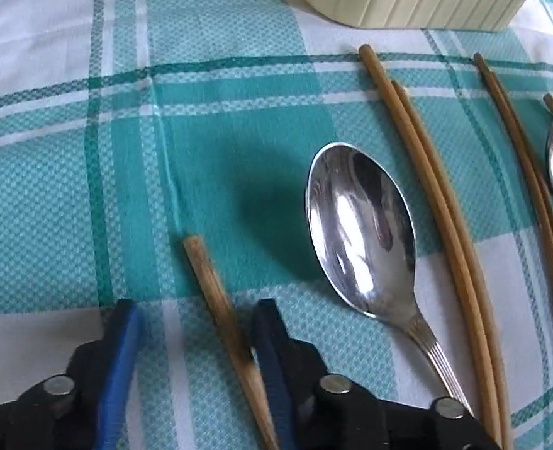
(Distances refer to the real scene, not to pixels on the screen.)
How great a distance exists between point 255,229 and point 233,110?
50 millimetres

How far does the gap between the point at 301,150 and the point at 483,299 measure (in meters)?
0.095

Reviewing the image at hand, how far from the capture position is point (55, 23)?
152 mm

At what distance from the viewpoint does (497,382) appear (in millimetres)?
131

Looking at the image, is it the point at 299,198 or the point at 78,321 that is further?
the point at 299,198

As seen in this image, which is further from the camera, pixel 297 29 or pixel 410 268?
pixel 297 29

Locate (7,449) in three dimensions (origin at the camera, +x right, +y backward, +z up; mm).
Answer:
(-46, -50, -43)

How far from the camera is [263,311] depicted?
113 mm

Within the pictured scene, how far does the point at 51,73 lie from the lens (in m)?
0.143

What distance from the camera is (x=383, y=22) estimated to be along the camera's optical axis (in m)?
0.177

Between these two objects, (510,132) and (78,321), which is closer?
(78,321)

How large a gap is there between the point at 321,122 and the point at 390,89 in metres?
0.039

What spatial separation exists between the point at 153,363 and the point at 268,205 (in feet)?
0.223

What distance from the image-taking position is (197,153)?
0.142 meters

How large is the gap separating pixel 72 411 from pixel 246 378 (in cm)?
6.1

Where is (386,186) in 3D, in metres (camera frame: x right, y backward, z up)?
(0.038, -0.129, 0.012)

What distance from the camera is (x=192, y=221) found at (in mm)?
134

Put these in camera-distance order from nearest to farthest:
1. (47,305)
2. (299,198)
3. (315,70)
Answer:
(47,305), (299,198), (315,70)

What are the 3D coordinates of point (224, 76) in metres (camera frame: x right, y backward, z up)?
(-0.020, -0.156, 0.063)

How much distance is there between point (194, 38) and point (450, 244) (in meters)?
0.141

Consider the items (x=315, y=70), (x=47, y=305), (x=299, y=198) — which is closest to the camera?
(x=47, y=305)

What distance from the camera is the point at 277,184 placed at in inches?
5.66

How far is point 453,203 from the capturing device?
150mm
